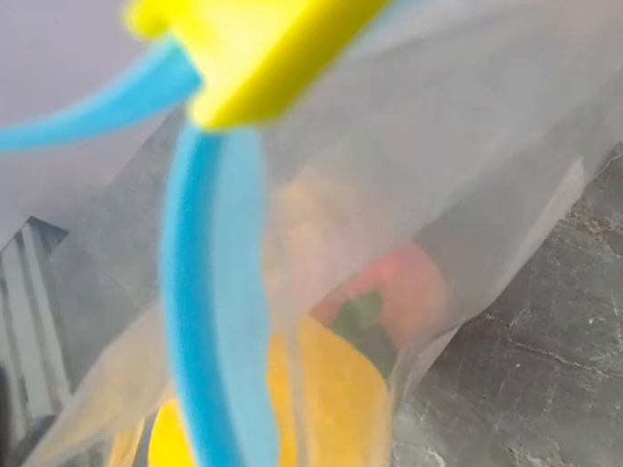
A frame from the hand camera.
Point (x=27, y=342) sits 22.5 inches from the camera.
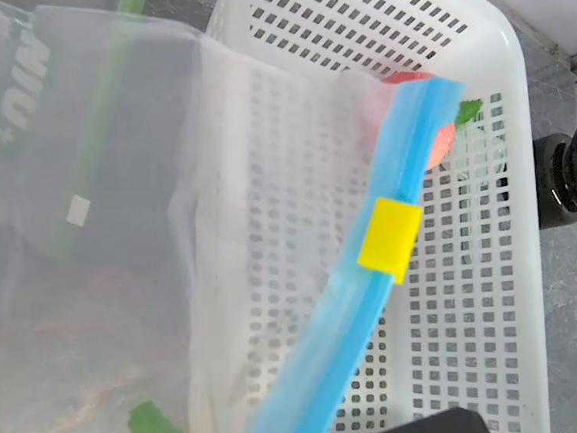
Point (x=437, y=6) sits 15.0 inches from the camera.
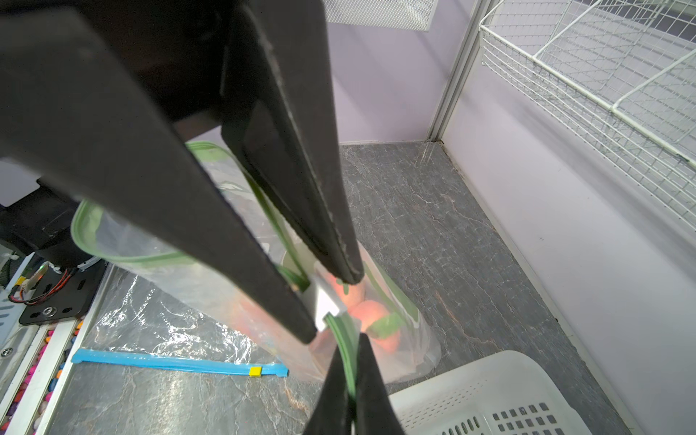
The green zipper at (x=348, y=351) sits 3.1 inches from the camera.
